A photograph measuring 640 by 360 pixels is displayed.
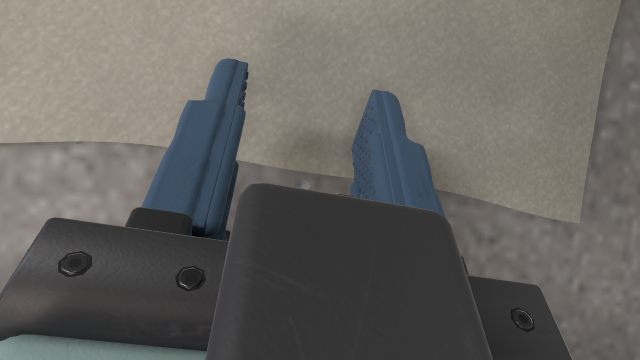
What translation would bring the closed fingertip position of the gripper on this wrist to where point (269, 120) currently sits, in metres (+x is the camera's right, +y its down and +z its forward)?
(-0.017, 0.001, 0.028)

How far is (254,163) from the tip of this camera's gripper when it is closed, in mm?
43

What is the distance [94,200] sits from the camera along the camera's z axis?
175 mm

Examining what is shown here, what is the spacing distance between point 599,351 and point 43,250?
259mm

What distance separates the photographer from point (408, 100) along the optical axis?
0.194m

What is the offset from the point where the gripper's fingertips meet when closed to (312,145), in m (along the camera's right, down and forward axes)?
(0.003, 0.012, 0.032)

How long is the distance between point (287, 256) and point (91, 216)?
15.8 cm

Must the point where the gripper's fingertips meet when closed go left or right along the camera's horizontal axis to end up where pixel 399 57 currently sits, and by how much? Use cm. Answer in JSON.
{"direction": "right", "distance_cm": 4.3}

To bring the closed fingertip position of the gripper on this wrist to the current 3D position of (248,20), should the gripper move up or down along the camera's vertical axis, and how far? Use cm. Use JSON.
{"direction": "up", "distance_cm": 4.3}

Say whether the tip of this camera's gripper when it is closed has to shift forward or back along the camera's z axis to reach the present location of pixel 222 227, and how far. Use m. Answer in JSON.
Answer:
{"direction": "back", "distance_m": 0.038}

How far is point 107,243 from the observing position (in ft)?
0.224

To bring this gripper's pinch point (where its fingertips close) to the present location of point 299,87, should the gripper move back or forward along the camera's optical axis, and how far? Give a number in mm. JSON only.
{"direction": "forward", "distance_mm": 30}

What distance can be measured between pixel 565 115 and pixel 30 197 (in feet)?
0.823

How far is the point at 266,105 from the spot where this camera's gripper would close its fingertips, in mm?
34

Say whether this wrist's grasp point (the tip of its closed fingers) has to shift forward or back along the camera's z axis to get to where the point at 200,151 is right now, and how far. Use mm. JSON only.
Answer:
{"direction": "back", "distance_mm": 53}

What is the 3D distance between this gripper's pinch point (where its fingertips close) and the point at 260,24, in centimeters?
5.3

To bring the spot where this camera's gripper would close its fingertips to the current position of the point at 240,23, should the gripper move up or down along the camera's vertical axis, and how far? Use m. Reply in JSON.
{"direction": "up", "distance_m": 0.041}

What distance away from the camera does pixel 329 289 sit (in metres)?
0.046

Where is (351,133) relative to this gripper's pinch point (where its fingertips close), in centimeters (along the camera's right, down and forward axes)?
(2.1, 0.6, 3.4)

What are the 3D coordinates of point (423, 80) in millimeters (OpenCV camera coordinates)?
(49, -47, 195)
